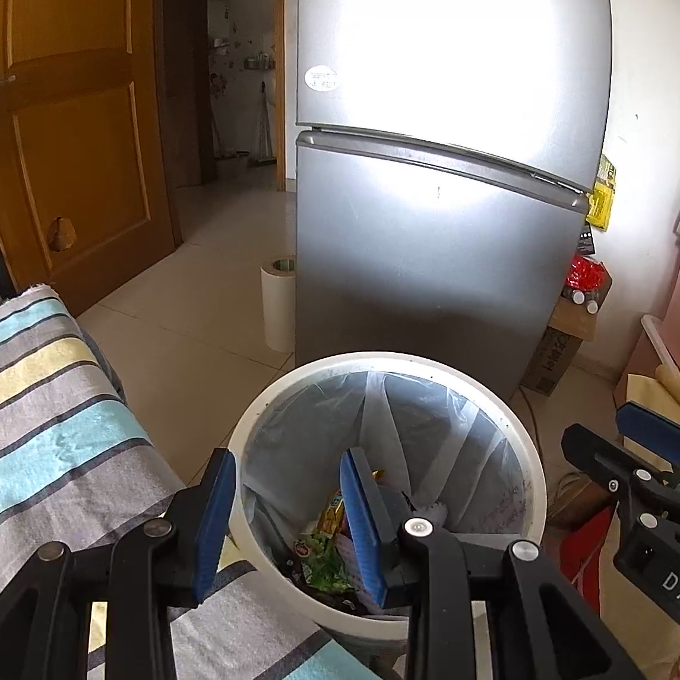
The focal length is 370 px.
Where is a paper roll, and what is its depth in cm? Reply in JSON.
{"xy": [280, 270], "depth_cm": 91.0}
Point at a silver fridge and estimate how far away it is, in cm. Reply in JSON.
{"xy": [451, 110], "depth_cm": 38.2}
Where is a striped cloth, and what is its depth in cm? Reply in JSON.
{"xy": [3, 445], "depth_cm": 19.6}
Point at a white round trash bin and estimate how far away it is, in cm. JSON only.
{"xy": [471, 458], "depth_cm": 30.6}
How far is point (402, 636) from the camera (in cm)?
15.3
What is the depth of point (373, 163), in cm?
48.7
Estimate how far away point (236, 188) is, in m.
2.448
